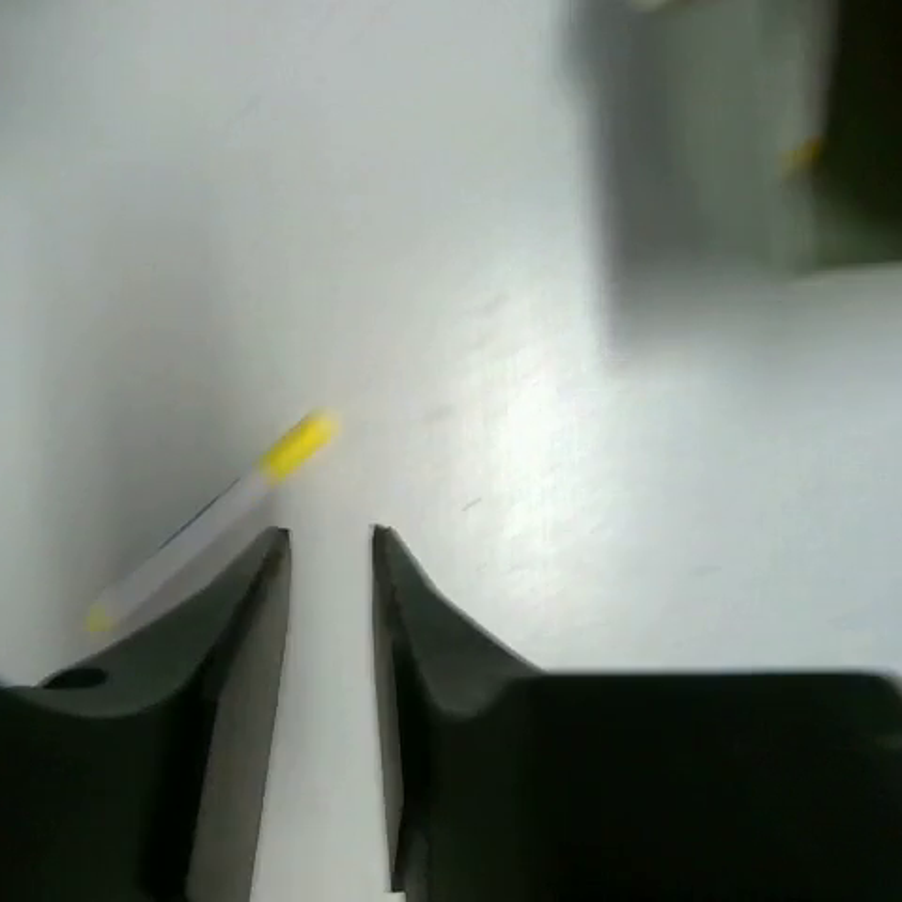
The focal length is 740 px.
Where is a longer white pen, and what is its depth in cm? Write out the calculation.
Position in the image: (312, 433)
Edges: (87, 630), (331, 418)
Size in pixels = √((331 - 87)² + (630 - 418)²) = 323 px
Actual size ≈ 13.1 cm
Distance = focal length × actual size / size in pixels = 740 × 13.1 / 323 = 30.0 cm
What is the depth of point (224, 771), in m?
0.090
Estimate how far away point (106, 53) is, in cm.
29.1
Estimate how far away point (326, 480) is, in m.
0.295
